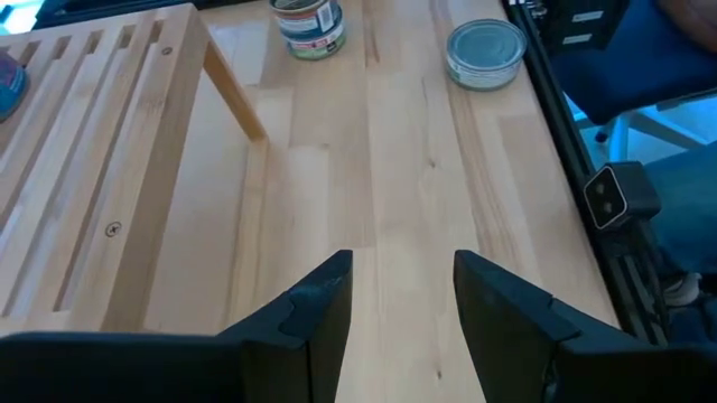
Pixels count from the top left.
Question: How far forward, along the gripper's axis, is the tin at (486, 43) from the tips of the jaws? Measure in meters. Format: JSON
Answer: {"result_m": 0.351}

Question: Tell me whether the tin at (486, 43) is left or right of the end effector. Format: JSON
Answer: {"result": "right"}

